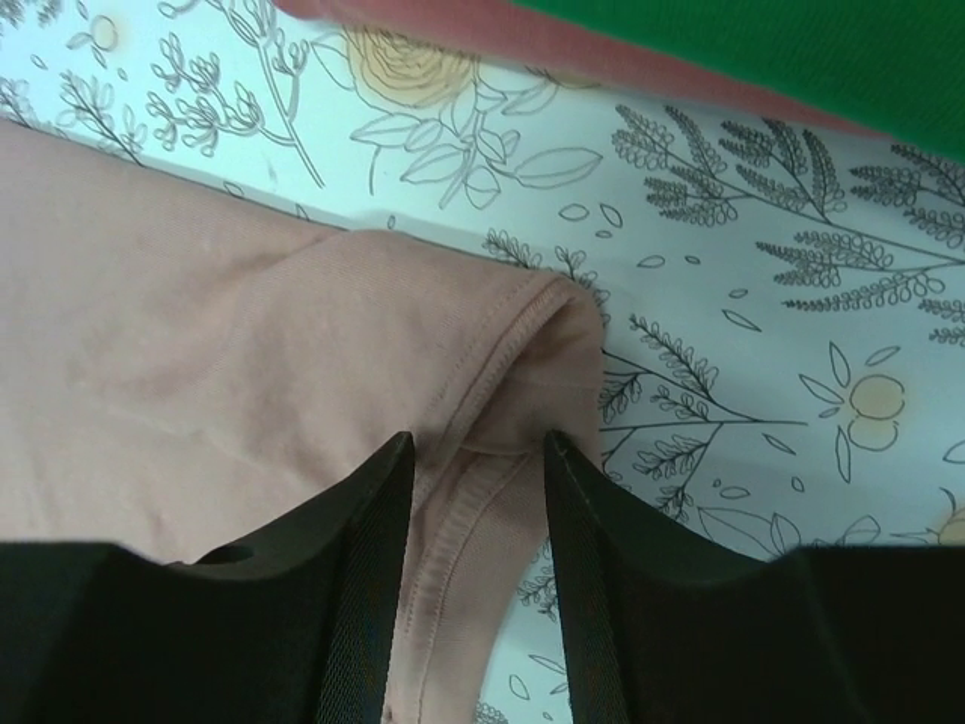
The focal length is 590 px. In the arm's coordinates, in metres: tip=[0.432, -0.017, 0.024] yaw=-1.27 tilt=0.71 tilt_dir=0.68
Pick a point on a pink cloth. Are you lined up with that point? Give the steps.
Pink cloth: pixel (498, 29)
Where the gripper would land if lowered vertically: (481, 440)
Error right in the picture: about 0.008 m
Error up in the picture: about 0.092 m
Picture right, in the arm's axes = (cos(yaw), sin(yaw)) = (cos(-1.27), sin(-1.27)) = (0.296, -0.955)
Picture up, in the arm's axes = (-sin(yaw), cos(yaw)) = (0.955, 0.296)
Move = error right * picture right + error up * picture up = 0.008 * (0.296, -0.955) + 0.092 * (0.955, 0.296) = (0.090, 0.020) m
Target = tip + move = (0.432, -0.017) + (0.090, 0.020) = (0.522, 0.003) m
Distance to move = sqrt(0.090^2 + 0.020^2) = 0.092 m
Lined up (within 0.02 m)? 0.092 >= 0.02, so no
